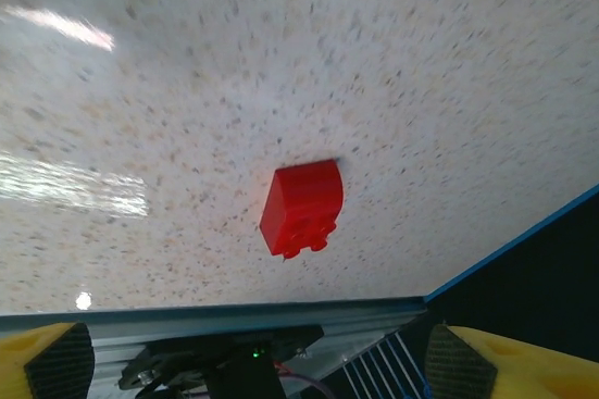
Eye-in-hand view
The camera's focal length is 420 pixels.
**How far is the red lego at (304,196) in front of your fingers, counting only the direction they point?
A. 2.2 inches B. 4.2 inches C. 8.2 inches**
B.

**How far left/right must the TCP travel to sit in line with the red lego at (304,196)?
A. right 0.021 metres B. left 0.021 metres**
A.

